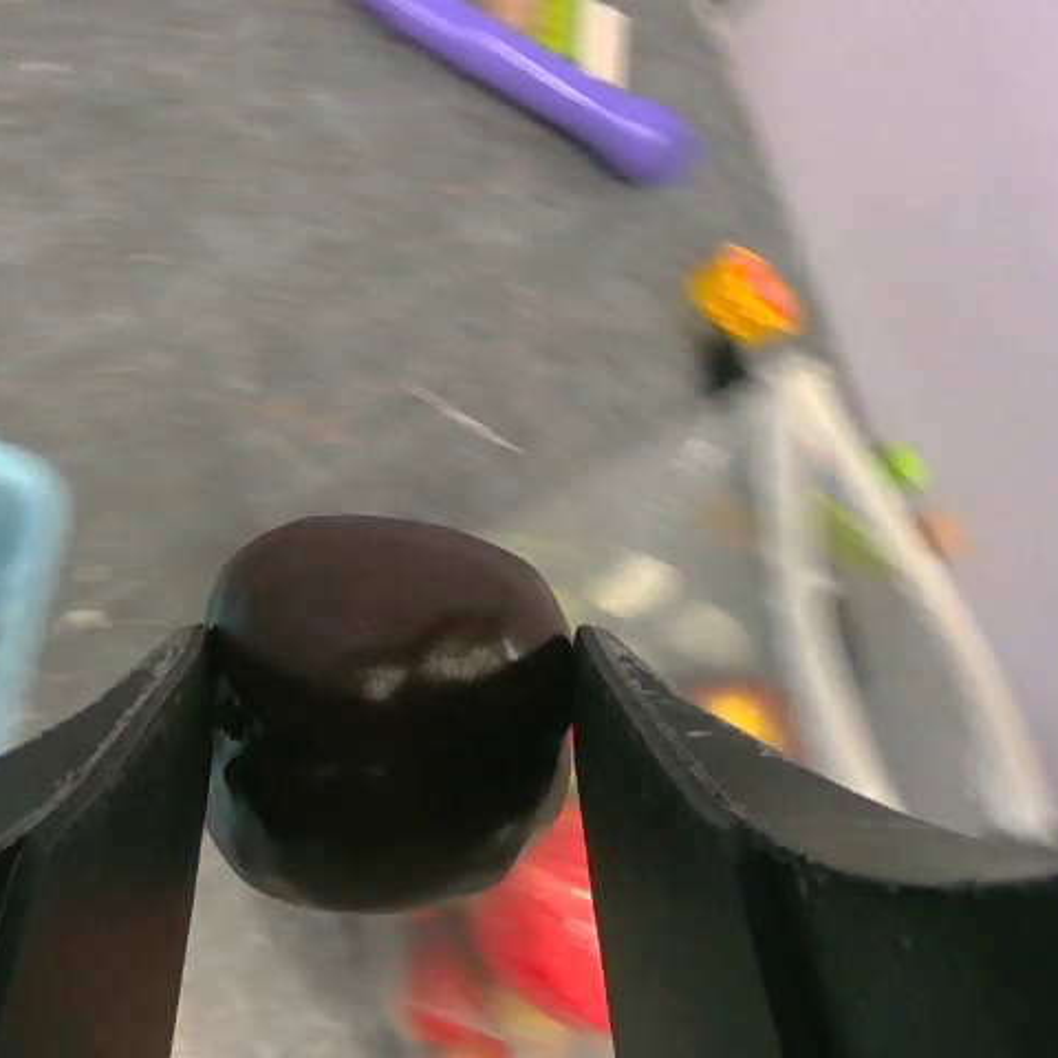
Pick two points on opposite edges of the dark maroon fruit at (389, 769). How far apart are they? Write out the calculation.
True size ≈ 5.7 cm
Endpoints: (389, 519), (389, 909)
Size in pixels = 909 - 519 = 390 px
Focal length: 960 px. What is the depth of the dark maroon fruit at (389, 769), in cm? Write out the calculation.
Distance from the camera = focal length · true size / size in pixels = 960 · 5.7 / 390 = 14.0 cm
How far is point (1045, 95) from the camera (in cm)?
61.3
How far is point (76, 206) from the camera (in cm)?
41.0
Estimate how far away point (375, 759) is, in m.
0.13
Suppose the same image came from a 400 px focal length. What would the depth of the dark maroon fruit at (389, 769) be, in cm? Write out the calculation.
Distance from the camera = focal length · true size / size in pixels = 400 · 5.7 / 390 = 5.8 cm
